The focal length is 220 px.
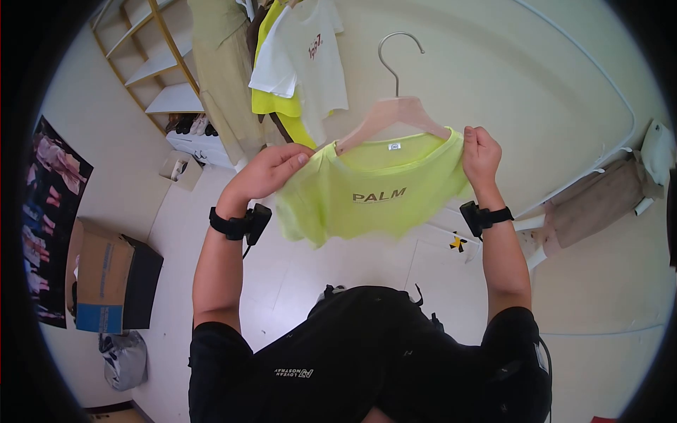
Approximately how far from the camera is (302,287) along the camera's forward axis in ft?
4.469

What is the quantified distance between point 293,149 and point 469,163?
0.926ft

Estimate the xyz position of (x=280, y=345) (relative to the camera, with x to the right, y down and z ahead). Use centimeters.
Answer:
(-10.9, 18.9, 26.9)

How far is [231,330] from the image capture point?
254 millimetres

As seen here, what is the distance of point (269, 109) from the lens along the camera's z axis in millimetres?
599

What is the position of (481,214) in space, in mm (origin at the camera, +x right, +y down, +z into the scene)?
(229, -6, 342)

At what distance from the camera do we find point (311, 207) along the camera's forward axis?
40.3 cm

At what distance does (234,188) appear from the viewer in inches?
10.67

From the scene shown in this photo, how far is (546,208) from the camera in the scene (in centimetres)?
107.0

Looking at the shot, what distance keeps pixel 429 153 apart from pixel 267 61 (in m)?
0.473

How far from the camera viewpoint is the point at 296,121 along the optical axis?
2.397 feet

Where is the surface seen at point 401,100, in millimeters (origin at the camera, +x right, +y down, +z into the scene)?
(60, -150, 242)

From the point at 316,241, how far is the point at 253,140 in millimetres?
841

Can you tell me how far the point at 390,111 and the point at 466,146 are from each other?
144 millimetres

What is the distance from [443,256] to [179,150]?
2366mm

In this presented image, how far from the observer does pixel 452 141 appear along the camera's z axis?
30.3 cm

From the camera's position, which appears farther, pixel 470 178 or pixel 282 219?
pixel 282 219

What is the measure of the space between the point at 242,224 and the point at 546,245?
1.560m

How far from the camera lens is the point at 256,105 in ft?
1.851
